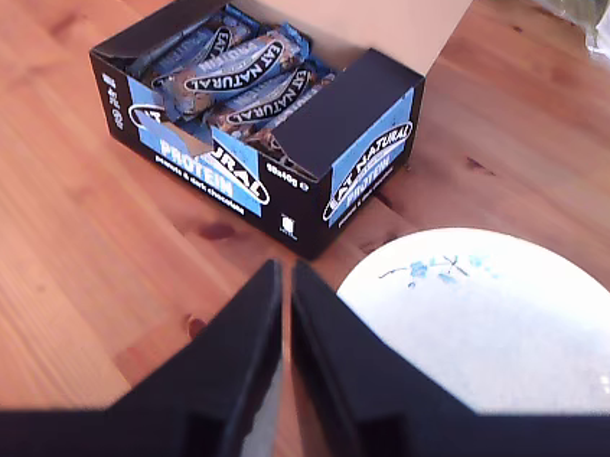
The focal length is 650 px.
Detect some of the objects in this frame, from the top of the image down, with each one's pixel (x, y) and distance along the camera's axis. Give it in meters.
- blue snack bar: [222, 32], 0.557 m
- blue snack bar: [193, 90], 0.508 m
- blue snack bar: [241, 116], 0.502 m
- blue snack bar: [264, 139], 0.452 m

